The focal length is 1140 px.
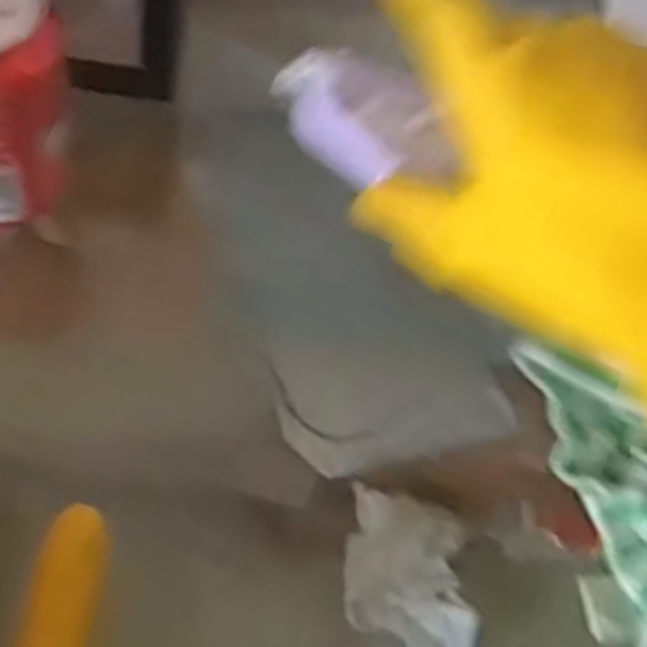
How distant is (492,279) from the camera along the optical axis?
1.225 feet

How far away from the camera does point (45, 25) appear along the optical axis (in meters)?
0.39

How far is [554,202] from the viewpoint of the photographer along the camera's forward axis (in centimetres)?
35.4

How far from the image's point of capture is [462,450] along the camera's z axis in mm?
744

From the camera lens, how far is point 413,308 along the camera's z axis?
2.307 feet

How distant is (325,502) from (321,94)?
0.35m

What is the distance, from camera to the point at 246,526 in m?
0.73

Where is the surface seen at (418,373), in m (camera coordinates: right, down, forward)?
(0.056, 0.028, 0.717)

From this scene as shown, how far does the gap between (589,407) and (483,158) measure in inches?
5.25

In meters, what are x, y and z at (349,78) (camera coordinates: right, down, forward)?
(0.010, -0.093, 0.426)

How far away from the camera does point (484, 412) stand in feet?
2.43

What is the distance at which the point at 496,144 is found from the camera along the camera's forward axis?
364 millimetres

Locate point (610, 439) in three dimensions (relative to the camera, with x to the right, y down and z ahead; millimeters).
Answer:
(106, 41, 454)

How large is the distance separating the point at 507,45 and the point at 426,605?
45.6cm

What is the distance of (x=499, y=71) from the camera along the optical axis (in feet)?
1.18
